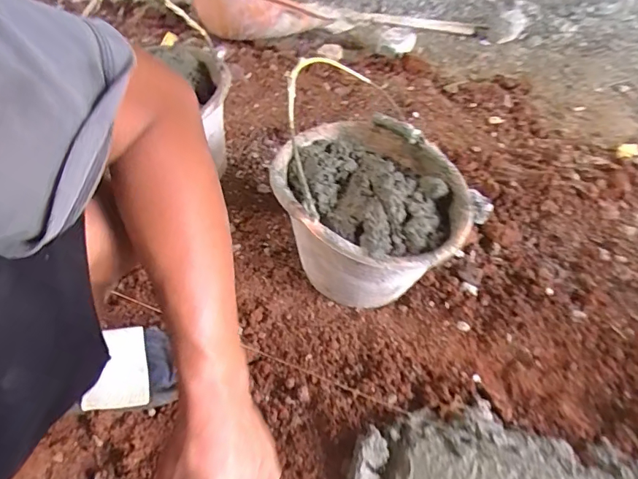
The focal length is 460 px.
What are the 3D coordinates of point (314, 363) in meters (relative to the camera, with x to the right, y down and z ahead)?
(-0.006, 0.175, 0.639)

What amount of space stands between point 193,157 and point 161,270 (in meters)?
0.08

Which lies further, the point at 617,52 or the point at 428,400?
the point at 617,52

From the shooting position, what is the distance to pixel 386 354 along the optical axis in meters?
0.66

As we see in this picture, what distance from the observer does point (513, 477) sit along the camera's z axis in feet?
1.67

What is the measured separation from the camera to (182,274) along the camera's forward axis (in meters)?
0.30

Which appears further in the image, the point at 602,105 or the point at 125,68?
the point at 602,105

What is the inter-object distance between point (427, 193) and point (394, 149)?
0.12m

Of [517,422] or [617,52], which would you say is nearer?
[517,422]

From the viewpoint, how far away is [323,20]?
4.537ft

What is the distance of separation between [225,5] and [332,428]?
1.24m

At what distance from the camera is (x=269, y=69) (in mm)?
1305

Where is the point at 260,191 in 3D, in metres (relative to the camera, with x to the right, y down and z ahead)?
(-0.114, -0.094, 0.892)

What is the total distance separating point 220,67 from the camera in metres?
0.82

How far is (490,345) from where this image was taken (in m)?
0.68

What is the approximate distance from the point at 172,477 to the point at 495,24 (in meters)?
1.59

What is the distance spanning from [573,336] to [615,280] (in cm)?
18.3

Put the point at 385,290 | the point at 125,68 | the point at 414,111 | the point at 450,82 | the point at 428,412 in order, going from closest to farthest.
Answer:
the point at 125,68, the point at 428,412, the point at 385,290, the point at 414,111, the point at 450,82

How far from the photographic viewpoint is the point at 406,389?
610 mm

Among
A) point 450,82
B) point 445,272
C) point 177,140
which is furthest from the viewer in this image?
point 450,82

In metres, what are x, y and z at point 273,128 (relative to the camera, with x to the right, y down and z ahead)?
(-0.106, -0.260, 1.063)

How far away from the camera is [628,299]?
0.77m

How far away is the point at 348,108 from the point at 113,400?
866 millimetres
